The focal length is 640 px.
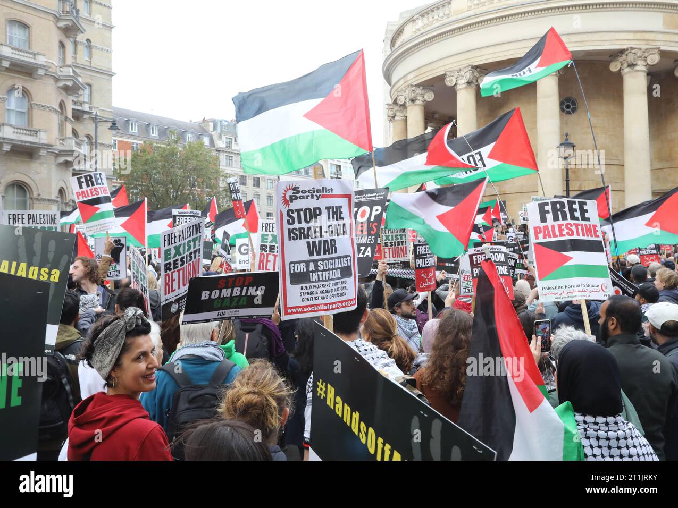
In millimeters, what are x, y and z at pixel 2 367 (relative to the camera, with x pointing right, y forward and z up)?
(-1424, 2721, -483)

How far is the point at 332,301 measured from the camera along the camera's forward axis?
204 inches

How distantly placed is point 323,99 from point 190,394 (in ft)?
13.5

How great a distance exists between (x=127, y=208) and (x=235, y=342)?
7.51 metres

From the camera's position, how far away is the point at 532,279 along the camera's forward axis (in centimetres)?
1369

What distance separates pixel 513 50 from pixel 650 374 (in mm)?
28361

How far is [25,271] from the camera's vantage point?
4204 mm

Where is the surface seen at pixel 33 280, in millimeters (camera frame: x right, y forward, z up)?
(-1376, 2893, -118)

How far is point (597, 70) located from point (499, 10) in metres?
6.29

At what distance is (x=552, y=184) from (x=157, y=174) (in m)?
31.1

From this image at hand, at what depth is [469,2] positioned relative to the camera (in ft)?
104

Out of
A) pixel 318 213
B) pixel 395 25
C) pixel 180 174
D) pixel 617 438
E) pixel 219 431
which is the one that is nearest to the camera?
pixel 219 431

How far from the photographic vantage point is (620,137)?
32487mm

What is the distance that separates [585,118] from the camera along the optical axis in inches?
1272

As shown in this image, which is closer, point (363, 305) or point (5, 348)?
point (5, 348)

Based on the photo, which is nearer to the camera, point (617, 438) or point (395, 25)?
point (617, 438)

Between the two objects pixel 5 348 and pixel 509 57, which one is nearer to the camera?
pixel 5 348

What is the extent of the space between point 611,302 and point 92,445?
12.6 ft

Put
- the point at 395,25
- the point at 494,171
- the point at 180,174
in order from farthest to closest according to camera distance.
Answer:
1. the point at 395,25
2. the point at 180,174
3. the point at 494,171

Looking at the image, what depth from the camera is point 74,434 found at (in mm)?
2942

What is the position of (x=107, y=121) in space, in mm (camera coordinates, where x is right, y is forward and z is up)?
(-16936, 46979, 9652)

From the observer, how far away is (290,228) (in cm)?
526

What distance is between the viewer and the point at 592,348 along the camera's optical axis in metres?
3.68
